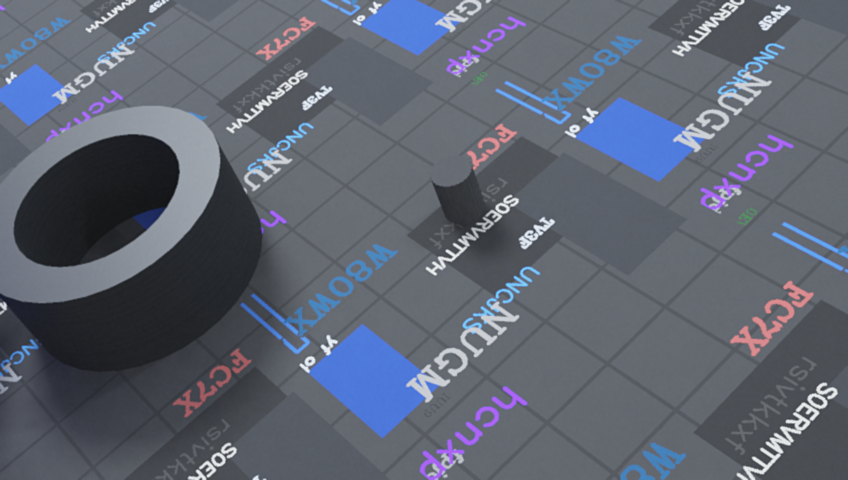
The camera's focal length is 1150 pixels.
From the camera, how far is the cap at (457, 189)? Measure in centimetres. Return JSON.
=> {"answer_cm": 46.8}
Tell me the distance from the camera to the spot at pixel (171, 189). Measure in centimetres. Return JSON.
=> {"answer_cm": 53.2}
What's the range from the camera to the spot at pixel (466, 177)? Measure in centimetres. Return JSON.
=> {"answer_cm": 46.7}
Can you tell me whether the spot at pixel (57, 288) or the spot at pixel (58, 119) is closer to the camera? Return JSON.
=> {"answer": "spot at pixel (57, 288)"}
